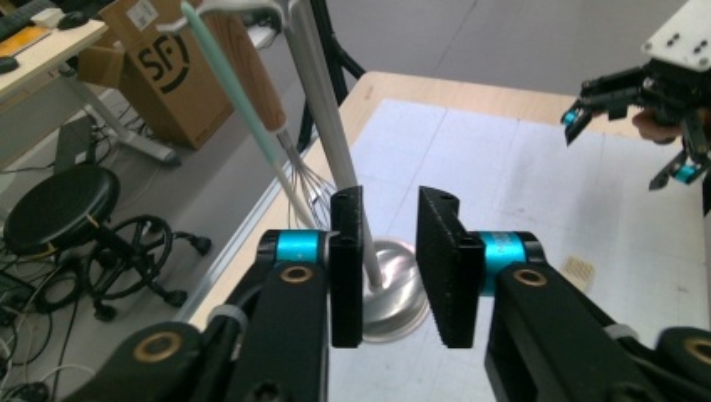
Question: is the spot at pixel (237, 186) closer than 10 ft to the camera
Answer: Yes

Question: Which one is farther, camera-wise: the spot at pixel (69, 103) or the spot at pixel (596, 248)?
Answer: spot at pixel (69, 103)

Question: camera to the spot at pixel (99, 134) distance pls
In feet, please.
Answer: 6.3

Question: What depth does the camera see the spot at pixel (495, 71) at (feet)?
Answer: 5.5

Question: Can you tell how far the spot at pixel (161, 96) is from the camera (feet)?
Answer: 4.9

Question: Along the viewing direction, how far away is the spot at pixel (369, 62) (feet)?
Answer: 6.2

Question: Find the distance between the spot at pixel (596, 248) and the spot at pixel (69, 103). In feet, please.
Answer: 6.5

